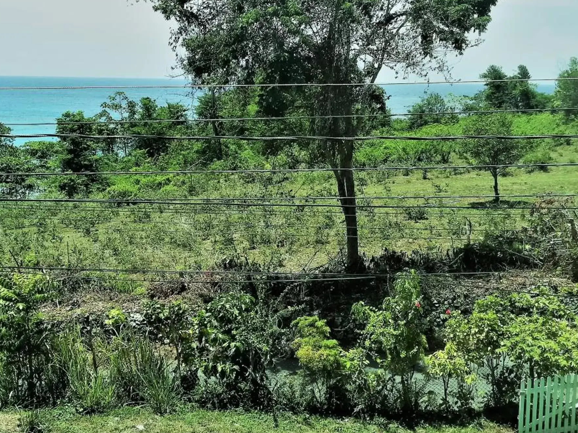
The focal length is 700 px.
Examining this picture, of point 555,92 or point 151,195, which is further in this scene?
point 555,92

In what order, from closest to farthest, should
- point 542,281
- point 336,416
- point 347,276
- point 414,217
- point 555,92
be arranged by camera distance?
1. point 336,416
2. point 347,276
3. point 542,281
4. point 414,217
5. point 555,92

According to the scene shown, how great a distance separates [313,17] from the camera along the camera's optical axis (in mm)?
14132

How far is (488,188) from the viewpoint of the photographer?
2239cm

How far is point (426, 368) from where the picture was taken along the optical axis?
35.5 ft

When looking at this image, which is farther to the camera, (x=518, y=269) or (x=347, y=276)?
(x=518, y=269)

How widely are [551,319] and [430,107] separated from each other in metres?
17.6

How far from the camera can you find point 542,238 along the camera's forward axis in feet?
48.7

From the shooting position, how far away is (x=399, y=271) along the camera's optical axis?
14.8 m

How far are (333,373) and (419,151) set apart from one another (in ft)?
55.3

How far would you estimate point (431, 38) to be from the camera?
1472 centimetres

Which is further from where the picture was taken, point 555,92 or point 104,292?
point 555,92

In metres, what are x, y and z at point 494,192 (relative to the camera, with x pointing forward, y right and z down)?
(21.53, 6.42, -0.76)

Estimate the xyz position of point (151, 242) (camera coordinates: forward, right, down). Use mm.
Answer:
(18015, -3498, 654)

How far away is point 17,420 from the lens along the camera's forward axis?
980 centimetres

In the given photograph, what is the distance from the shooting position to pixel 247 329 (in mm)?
9961

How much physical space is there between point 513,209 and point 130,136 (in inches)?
407

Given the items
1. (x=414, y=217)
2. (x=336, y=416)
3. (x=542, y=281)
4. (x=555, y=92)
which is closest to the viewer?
(x=336, y=416)

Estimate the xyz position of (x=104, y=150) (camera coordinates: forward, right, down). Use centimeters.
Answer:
(2797, -726, -259)

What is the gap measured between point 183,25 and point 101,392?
814 cm

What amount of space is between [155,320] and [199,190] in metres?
12.1

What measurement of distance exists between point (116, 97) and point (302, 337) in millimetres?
19691

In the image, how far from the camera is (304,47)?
47.4 feet
